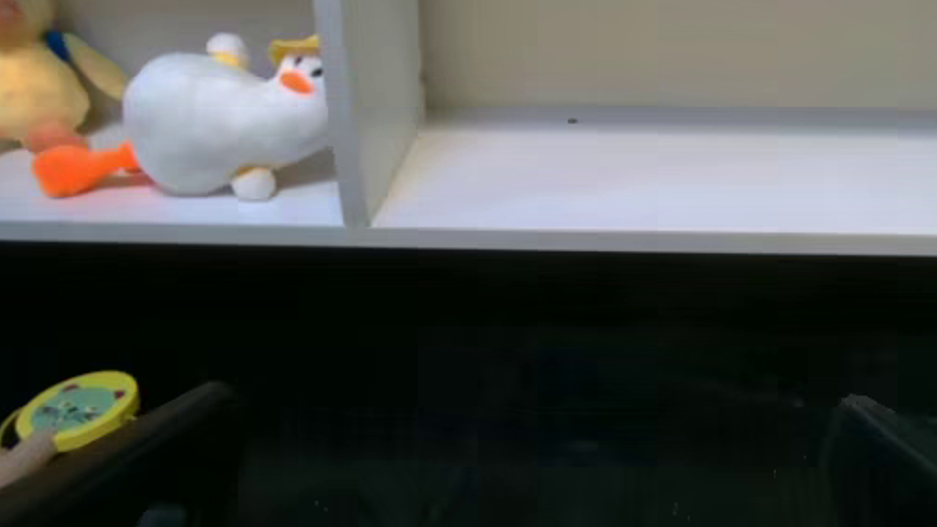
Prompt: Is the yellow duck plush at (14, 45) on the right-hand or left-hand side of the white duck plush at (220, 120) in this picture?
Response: left

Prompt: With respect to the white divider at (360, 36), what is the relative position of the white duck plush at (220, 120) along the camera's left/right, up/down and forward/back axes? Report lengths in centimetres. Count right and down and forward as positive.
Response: [-7.1, 3.9, 0.7]

